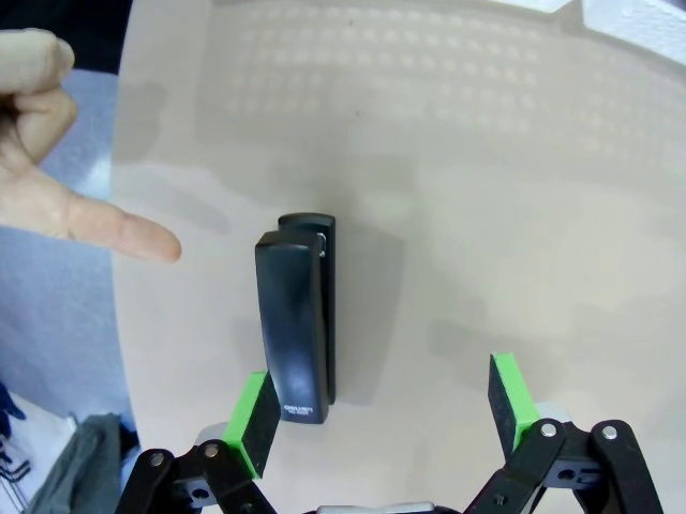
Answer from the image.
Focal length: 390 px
the stapler at pixel (x=298, y=317)–the point at (x=631, y=242) distance (cm)	21.0
the stapler at pixel (x=298, y=317) depth (from camera) (cm)	18.3
spatial distance the point at (x=23, y=365) to the point at (x=429, y=243) (cm)	223.9
camera depth of the point at (x=23, y=365) (cm)	149.4
farther from viewpoint the point at (x=631, y=242) vs the point at (x=64, y=380)	point at (x=64, y=380)
the point at (x=247, y=161) depth estimate (cm)	22.0
depth at the point at (x=286, y=150) (cm)	21.6
